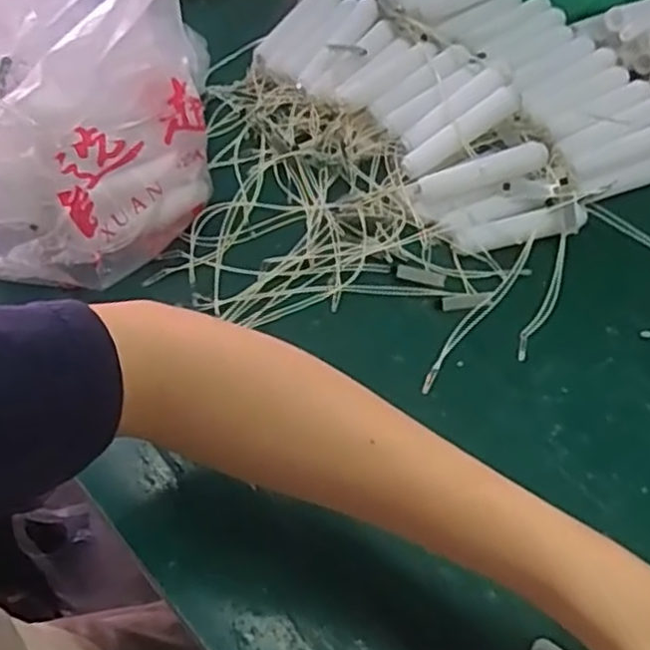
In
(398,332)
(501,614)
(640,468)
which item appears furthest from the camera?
(398,332)

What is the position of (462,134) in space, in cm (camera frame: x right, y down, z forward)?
(9.2, -13.1, 52.9)

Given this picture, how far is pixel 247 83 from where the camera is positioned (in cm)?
61.1

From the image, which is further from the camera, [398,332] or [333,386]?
[398,332]

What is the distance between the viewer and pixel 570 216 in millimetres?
515

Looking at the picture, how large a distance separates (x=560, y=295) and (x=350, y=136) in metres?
0.19

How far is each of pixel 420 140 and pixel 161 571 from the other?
0.34 metres

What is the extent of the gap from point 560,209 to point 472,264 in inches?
2.66

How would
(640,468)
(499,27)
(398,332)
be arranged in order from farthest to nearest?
(499,27) → (398,332) → (640,468)

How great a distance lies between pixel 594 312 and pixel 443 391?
0.12 metres

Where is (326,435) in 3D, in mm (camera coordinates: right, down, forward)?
(0, 42, 279)

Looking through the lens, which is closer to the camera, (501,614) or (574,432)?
(501,614)

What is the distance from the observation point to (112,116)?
1.441 feet

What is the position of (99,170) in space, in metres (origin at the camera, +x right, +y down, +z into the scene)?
(-0.147, -0.100, 0.466)

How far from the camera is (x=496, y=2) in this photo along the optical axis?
646 mm

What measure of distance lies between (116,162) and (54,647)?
16.17 inches

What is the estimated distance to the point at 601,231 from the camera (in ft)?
1.76

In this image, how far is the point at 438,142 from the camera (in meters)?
0.53

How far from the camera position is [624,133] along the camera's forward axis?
1.807ft

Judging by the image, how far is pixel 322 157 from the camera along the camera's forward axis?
547 millimetres

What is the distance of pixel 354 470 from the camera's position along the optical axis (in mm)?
281

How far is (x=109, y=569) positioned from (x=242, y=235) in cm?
72.2
